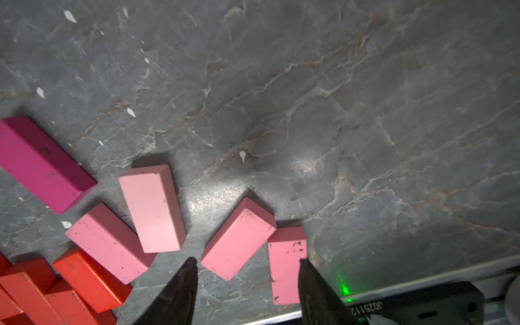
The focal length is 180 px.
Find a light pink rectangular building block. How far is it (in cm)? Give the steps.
Location: (288, 240)
Endpoints: (286, 227), (291, 303)
Size in pixels = √((291 - 286)² + (303 - 227)²) = 76 px
Actual size ≈ 6.0 cm
Depth = focal length · actual size / size in pixels = 180 · 6.0 / 76 = 14.2 cm
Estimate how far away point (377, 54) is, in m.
0.107
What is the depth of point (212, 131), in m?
0.124
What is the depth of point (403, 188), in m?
0.134
